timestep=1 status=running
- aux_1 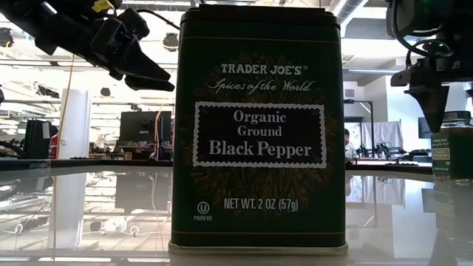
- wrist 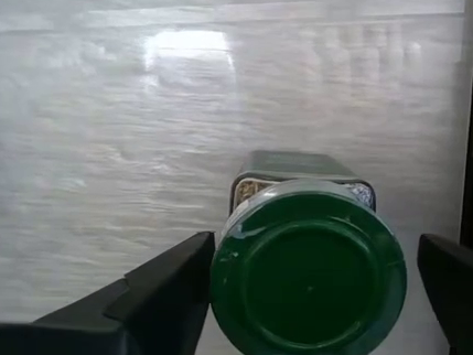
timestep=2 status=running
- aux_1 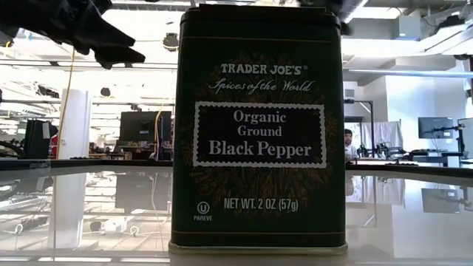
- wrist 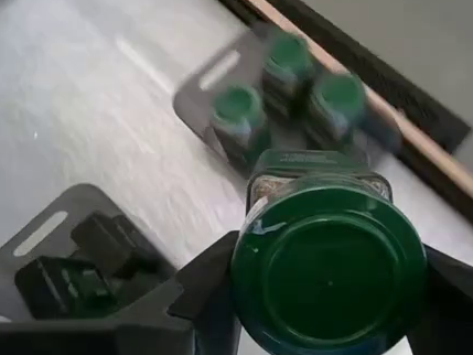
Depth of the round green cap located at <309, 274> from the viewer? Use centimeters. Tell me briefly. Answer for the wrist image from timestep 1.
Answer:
The round green cap located at <309, 274> sits 7.6 cm from the camera.
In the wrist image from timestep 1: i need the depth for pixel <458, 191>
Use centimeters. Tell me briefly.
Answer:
From where the picture was taken, pixel <458, 191> is about 17.8 cm away.
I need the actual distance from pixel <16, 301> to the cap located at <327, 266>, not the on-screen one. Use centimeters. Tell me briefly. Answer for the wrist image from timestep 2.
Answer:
Going straight from pixel <16, 301> to the cap located at <327, 266> covers 37.1 cm.
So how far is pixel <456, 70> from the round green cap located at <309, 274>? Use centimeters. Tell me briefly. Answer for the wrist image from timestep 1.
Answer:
Going straight from pixel <456, 70> to the round green cap located at <309, 274> covers 15.3 cm.
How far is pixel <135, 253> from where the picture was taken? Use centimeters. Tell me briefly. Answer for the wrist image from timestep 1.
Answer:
The camera sees pixel <135, 253> at a depth of 20.1 cm.
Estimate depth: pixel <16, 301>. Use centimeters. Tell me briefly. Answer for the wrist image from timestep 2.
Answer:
The camera sees pixel <16, 301> at a depth of 35.5 cm.
